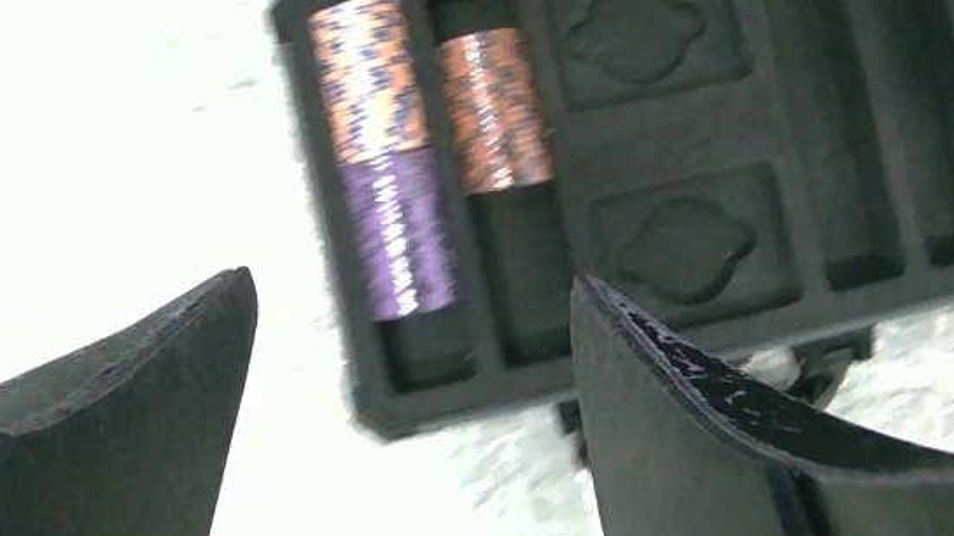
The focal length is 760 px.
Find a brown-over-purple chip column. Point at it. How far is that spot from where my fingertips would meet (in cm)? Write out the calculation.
Where the fingertips would meet: pixel (411, 290), depth: about 14.9 cm
Brown-over-purple chip column: pixel (359, 30), depth: about 32.2 cm
Forward = object depth - fingertip depth = 32.2 - 14.9 = 17.3 cm
Right of the fingertips: about -2.9 cm
Down from the fingertips: about -9.0 cm
Distance = sqrt(forward^2 + right^2 + down^2) = sqrt(17.3^2 + (-2.9)^2 + (-9.0)^2) = 19.7 cm
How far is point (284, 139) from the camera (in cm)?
38.5
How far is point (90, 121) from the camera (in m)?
0.38
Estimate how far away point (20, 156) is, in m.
0.37
